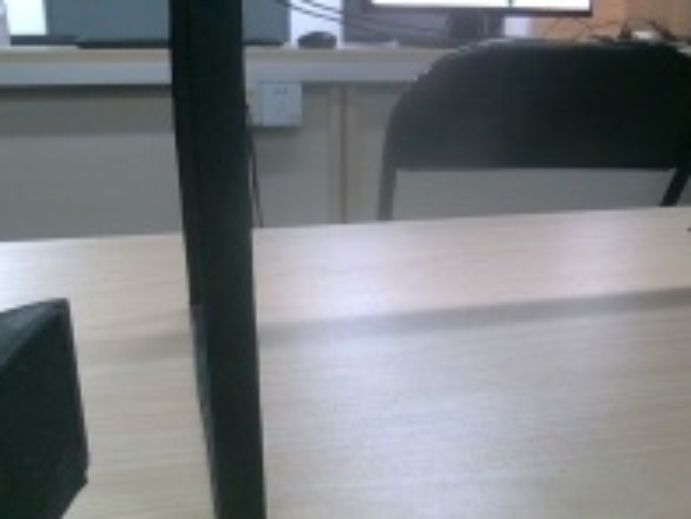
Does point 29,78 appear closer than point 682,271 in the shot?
No

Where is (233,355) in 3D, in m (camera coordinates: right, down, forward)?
(-0.028, 0.024, 0.190)

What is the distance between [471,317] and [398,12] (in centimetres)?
157.8

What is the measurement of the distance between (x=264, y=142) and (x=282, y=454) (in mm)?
1353

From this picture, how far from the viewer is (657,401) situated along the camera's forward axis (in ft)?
0.958

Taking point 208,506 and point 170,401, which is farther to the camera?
point 170,401

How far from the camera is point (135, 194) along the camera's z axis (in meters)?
1.531

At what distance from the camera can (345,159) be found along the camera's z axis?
161.6cm

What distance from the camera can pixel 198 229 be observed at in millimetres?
182

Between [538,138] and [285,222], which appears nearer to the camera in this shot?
[538,138]

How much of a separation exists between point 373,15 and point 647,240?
1441 millimetres

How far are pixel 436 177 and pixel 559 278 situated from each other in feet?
3.678

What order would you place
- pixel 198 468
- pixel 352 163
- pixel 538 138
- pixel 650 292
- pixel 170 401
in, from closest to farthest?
pixel 198 468 → pixel 170 401 → pixel 650 292 → pixel 538 138 → pixel 352 163

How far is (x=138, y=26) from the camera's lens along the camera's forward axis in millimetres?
4126

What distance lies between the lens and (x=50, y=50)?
4.663 feet

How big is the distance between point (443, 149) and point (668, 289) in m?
0.601

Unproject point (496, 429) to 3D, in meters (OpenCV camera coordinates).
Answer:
(0.054, 0.061, 0.271)

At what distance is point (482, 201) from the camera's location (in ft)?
5.218

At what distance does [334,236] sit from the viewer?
53.5 cm

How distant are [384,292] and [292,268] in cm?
7.0

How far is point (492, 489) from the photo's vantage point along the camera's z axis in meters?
0.236

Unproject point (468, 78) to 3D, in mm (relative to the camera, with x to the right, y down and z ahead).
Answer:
(150, -220, 930)

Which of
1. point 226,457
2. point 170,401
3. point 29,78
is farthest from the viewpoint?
point 29,78
